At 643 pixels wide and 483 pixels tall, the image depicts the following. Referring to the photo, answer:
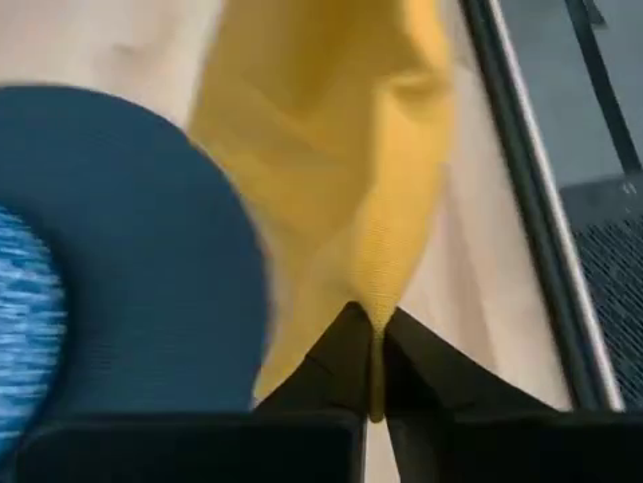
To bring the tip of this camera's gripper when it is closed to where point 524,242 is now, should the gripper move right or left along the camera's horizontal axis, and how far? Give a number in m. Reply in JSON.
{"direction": "right", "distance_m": 0.162}

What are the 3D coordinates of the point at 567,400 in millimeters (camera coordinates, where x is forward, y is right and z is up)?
(330, 192, -124)

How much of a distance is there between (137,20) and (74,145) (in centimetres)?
13.3

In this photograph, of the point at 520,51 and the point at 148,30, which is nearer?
the point at 148,30

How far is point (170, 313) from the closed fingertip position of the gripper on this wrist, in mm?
246

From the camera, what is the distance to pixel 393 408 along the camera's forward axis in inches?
3.26

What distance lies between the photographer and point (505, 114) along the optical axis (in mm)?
387

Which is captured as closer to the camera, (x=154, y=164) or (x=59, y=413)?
(x=59, y=413)

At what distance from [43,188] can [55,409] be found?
0.538 feet

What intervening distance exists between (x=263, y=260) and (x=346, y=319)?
24.6 centimetres

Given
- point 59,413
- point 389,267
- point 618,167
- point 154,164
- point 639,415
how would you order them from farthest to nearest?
point 618,167
point 154,164
point 59,413
point 389,267
point 639,415

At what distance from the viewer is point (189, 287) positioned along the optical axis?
1.065 ft

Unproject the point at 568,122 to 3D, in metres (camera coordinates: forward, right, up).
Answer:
(1.393, 0.812, 0.389)

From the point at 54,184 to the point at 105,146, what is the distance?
48 millimetres

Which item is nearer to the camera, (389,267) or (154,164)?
(389,267)

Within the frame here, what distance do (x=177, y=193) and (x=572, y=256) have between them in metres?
0.326

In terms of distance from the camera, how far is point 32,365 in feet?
0.940

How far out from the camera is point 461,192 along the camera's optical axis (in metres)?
0.372

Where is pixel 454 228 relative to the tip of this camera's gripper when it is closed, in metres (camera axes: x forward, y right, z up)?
(0.253, 0.100, 0.030)

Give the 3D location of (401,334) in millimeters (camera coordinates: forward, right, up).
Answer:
(83, 15, -18)

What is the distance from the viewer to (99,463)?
0.034 metres

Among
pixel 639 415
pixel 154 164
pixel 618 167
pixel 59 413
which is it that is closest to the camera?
pixel 639 415

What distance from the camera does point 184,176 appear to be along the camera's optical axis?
346 millimetres

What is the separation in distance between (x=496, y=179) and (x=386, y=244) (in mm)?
319

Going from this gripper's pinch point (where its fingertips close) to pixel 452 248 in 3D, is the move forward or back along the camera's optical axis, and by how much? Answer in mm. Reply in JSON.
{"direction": "forward", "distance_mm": 248}

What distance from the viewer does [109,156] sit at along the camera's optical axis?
1.136 ft

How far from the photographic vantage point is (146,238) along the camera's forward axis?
1.086ft
